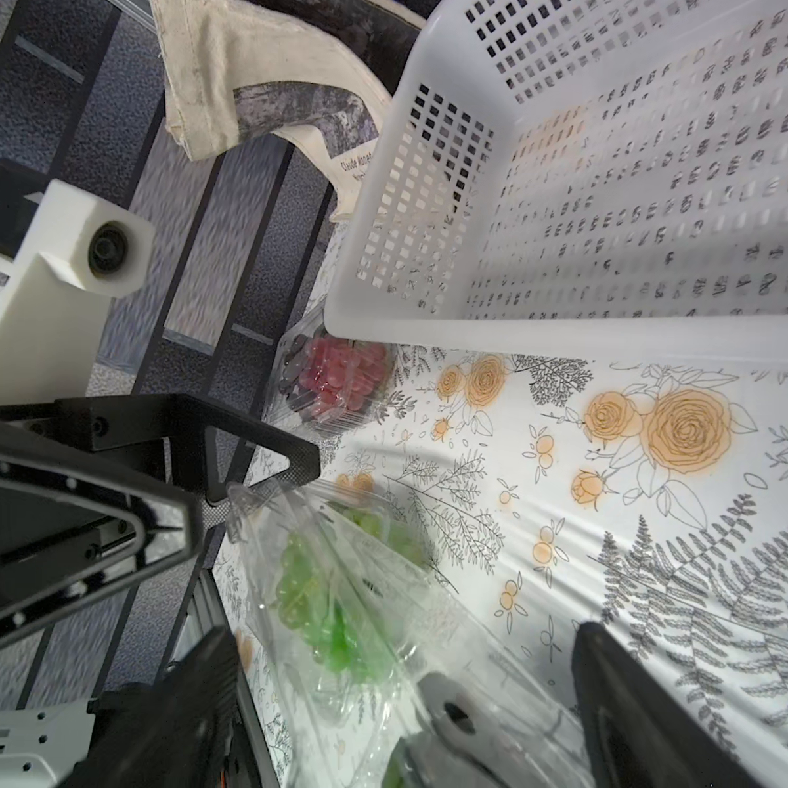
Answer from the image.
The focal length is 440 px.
Q1. Need to align with the white basket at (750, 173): what's my horizontal and vertical correction?
A1. 176 millimetres to the right and 83 millimetres up

Q2. Project the fingertip-to-white basket vector onto the approach axis: how long is it?
A2. 185 millimetres

